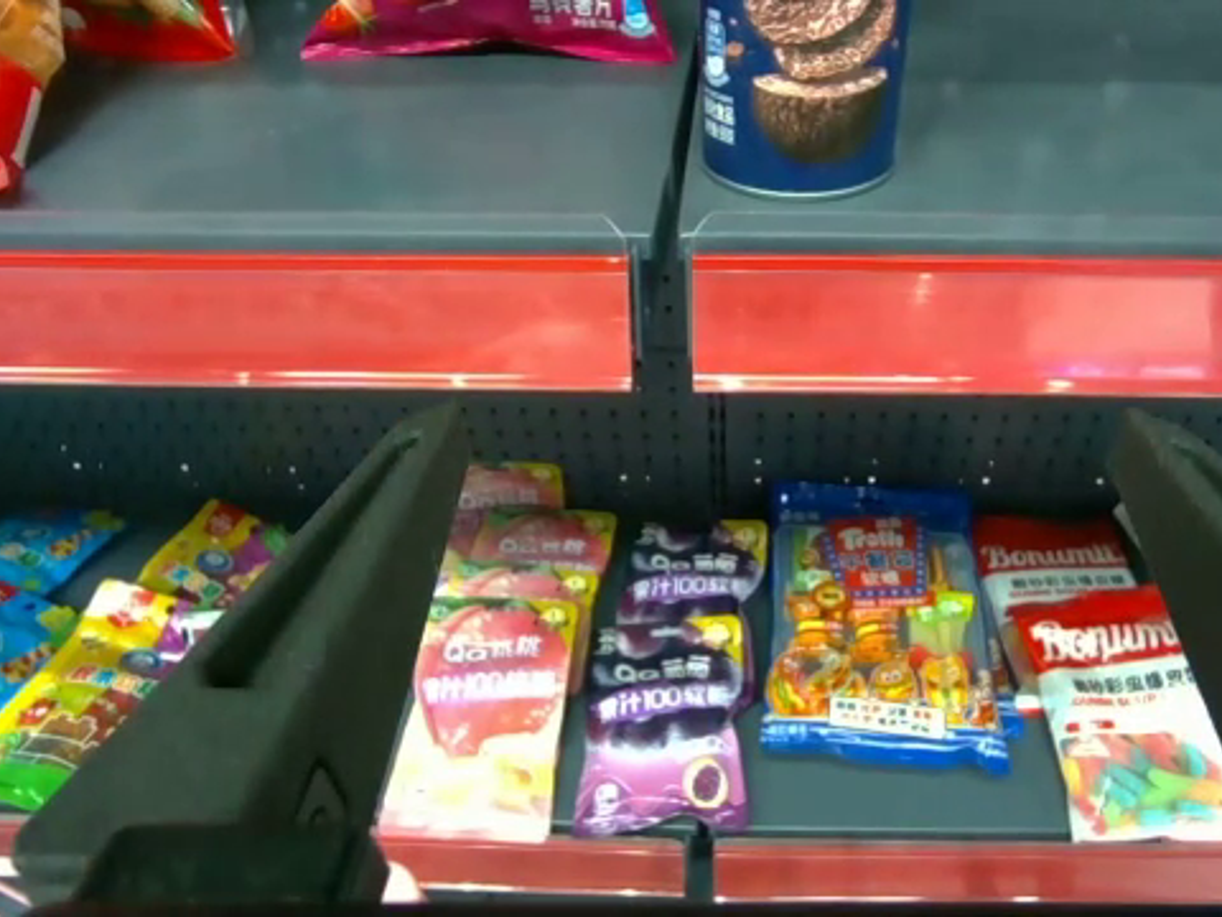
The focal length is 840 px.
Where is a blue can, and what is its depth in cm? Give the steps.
Position in the image: (803, 54)
Endpoints: (701, 99), (899, 99)
Apparent span = 899 - 701 = 198 px
Actual span ≈ 6.1 cm
Distance = focal length · actual span / apparent span = 840 · 6.1 / 198 = 25.9 cm
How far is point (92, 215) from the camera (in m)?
0.26
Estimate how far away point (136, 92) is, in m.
0.35
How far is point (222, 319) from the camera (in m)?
0.25
